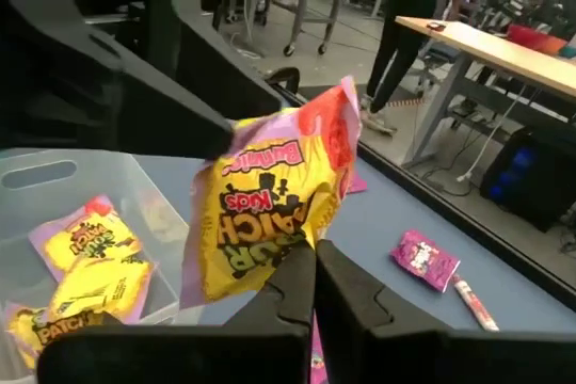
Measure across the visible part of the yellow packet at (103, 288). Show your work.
Actual span ≈ 6.6 cm
Edges: (58, 285), (146, 291)
Span in the image = √((146 − 58)² + (291 − 285)²) = 88 px
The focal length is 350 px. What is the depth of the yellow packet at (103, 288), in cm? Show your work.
Distance from the camera = focal length × actual span / span in the image = 350 × 6.6 / 88 = 26.2 cm
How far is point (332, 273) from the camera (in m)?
0.081
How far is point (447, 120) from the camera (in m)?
2.965
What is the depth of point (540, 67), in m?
1.667
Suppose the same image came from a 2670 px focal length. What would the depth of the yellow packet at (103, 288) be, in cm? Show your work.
Distance from the camera = focal length × actual span / span in the image = 2670 × 6.6 / 88 = 200.2 cm
